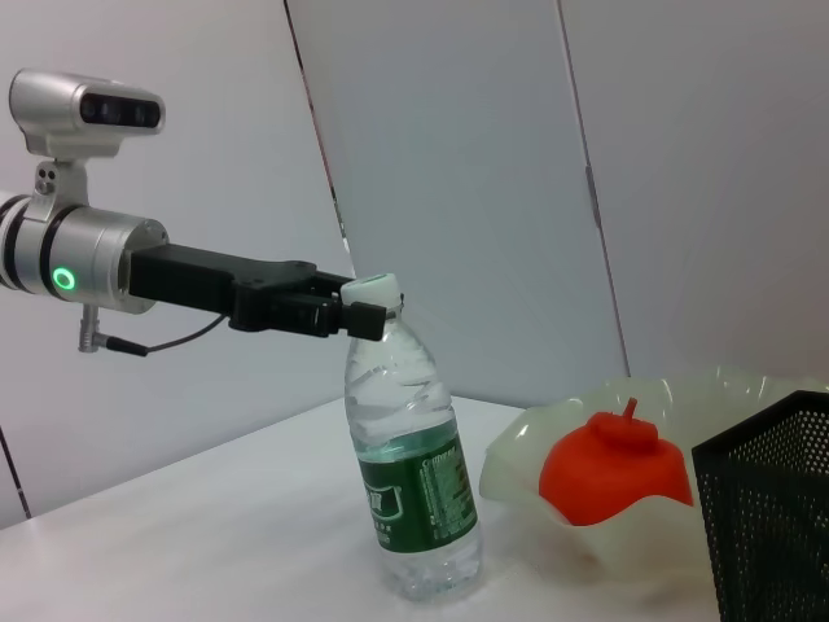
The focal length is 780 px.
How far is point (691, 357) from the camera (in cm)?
56.9
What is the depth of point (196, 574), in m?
0.553
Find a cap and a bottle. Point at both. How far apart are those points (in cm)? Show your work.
Cap: at (378, 290), depth ~ 43.1 cm
Bottle: at (398, 402), depth ~ 42.3 cm
Difference in the image plane ~ 6.2 cm
Depth difference = 43.1 - 42.3 = 0.8 cm
Distance = sqrt(difference in the image plane**2 + depth difference**2) = sqrt(6.2**2 + 0.8**2) = 6.3 cm
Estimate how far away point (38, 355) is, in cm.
78.2
